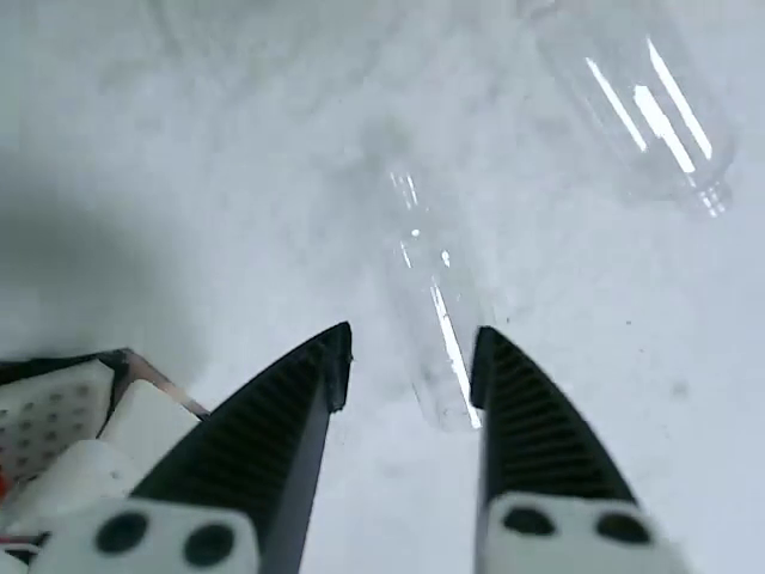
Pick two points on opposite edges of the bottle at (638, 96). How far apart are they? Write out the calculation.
Physical size ≈ 5.6 cm
Endpoints: (588, 124), (693, 67)
Size in pixels = √((693 - 588)² + (124 - 67)²) = 119 px
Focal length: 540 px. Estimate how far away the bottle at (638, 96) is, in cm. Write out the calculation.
Distance from the camera = focal length · physical size / size in pixels = 540 · 5.6 / 119 = 25.4 cm
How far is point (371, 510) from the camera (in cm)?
27.2
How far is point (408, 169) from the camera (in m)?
0.23
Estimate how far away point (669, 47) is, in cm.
23.8
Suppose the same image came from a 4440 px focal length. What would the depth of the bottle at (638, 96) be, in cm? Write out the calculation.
Distance from the camera = focal length · physical size / size in pixels = 4440 · 5.6 / 119 = 208.9 cm
